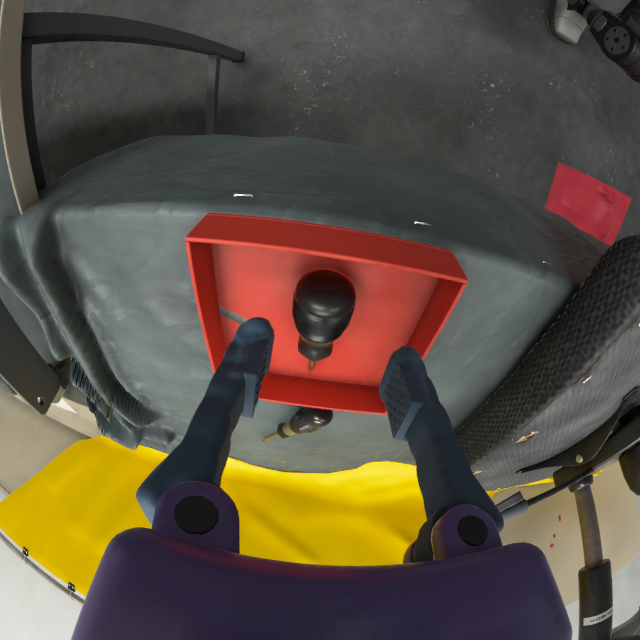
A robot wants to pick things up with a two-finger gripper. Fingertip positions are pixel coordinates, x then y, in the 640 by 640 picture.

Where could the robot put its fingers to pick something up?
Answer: [[278, 286], [369, 299]]

